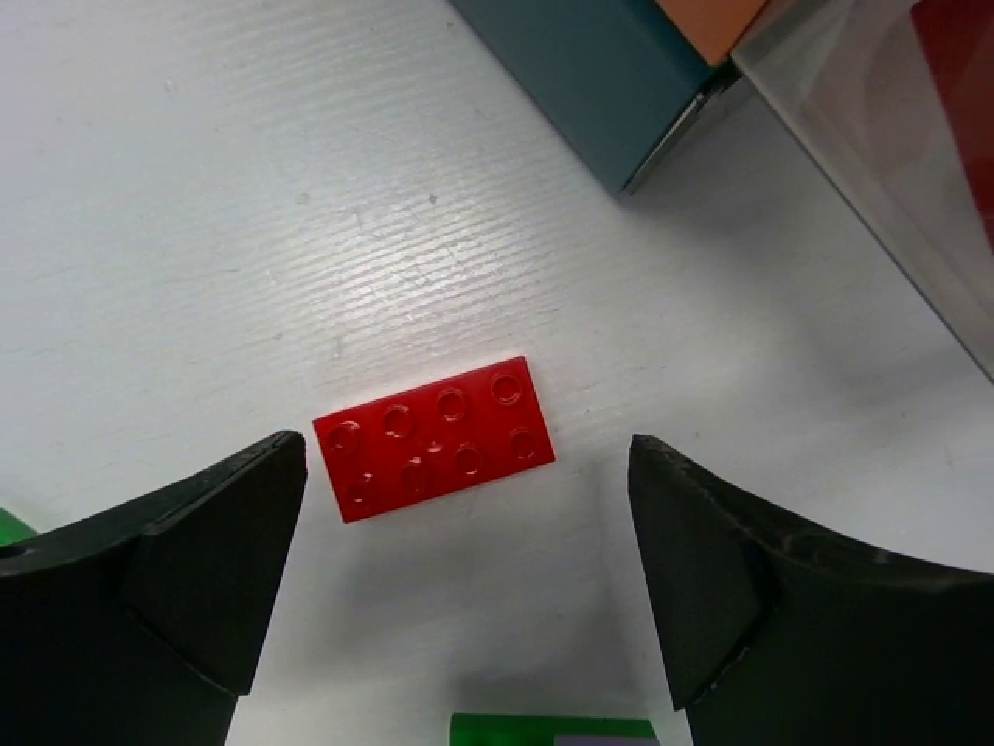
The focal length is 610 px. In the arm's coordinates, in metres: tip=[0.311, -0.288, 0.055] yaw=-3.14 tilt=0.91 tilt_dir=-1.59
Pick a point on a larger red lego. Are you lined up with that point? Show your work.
Larger red lego: at (463, 431)
Spot straight below the gripper: (465, 440)
Gap right in the picture ≈ 0.000 m
Gap up in the picture ≈ 0.003 m
Picture right, in the arm's axes = (cos(yaw), sin(yaw)) = (cos(-3.14), sin(-3.14)) = (-1.000, -0.002)
Picture up, in the arm's axes = (-sin(yaw), cos(yaw)) = (0.002, -1.000)
Move = gap right × picture right + gap up × picture up = 0.000 × (-1.000, -0.002) + 0.003 × (0.002, -1.000) = (0.000, -0.003) m
New position = tip + move = (0.311, -0.288) + (0.000, -0.003) = (0.311, -0.291) m
Length of the move = √(0.000² + (-0.003)²) = 0.003 m
Lined up (within 0.02 m)? 0.003 < 0.02, so yes
